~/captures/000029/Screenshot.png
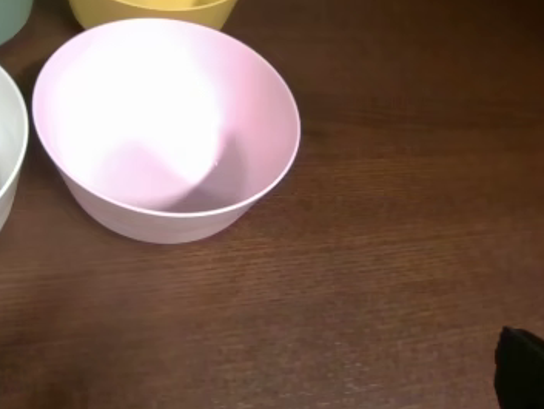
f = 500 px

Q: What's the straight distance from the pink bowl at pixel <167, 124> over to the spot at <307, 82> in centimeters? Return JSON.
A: {"answer_cm": 10.7}
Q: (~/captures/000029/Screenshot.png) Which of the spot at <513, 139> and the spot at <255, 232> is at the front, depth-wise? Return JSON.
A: {"answer": "spot at <255, 232>"}
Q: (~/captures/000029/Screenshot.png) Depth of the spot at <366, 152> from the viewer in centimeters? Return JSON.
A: {"answer_cm": 31.2}
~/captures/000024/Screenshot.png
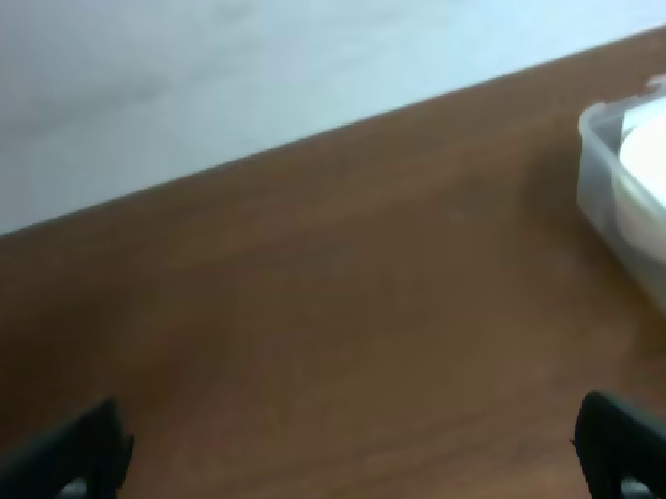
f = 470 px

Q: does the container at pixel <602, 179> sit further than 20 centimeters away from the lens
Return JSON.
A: {"answer": true}
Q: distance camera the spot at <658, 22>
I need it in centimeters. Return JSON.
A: {"answer_cm": 54.7}
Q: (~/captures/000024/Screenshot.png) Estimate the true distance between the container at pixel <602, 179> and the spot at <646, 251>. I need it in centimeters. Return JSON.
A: {"answer_cm": 6.4}
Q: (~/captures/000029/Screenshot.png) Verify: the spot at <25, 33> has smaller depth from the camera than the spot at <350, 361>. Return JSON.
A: {"answer": false}
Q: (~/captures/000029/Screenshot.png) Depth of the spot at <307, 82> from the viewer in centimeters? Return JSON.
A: {"answer_cm": 33.3}
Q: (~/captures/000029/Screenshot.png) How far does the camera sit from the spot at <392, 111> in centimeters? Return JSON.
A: {"answer_cm": 34.0}
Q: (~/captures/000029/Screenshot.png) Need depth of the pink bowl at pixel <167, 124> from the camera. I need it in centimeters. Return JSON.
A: {"answer_cm": 27.4}
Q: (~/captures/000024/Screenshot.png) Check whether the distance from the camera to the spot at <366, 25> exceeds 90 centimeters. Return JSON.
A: {"answer": false}
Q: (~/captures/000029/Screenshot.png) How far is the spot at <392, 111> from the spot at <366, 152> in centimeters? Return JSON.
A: {"answer_cm": 4.7}
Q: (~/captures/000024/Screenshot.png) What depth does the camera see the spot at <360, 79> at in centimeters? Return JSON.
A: {"answer_cm": 55.7}
